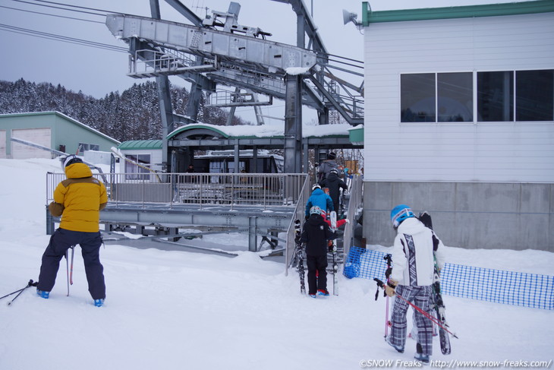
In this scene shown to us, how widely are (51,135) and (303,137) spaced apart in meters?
26.7

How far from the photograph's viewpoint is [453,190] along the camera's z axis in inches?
449

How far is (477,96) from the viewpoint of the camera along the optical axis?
448 inches

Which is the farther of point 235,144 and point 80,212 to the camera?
point 235,144

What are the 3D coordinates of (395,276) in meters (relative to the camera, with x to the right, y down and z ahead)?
(1.30, 1.01, 4.29)

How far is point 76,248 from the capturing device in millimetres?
10297

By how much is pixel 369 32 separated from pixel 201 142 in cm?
1110

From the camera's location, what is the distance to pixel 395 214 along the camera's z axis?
463 centimetres

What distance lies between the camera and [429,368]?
422 cm

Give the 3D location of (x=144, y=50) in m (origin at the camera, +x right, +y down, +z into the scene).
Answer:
(-5.70, -5.79, 16.88)

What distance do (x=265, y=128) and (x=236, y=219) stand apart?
9420 mm

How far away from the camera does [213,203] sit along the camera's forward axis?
12.2 meters

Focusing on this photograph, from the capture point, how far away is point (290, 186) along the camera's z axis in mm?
11344

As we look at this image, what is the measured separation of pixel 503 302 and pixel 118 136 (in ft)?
268

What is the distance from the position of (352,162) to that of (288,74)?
20.6 metres

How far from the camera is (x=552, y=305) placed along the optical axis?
7.79 m

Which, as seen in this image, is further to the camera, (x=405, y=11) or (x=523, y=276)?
(x=405, y=11)

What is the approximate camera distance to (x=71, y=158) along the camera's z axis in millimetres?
5137

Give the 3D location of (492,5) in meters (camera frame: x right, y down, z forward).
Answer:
(6.17, -5.12, 11.20)

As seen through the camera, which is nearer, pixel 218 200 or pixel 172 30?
pixel 218 200

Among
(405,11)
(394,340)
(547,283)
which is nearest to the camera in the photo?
(394,340)

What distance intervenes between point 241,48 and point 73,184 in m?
12.2

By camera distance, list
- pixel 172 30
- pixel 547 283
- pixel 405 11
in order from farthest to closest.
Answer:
1. pixel 172 30
2. pixel 405 11
3. pixel 547 283
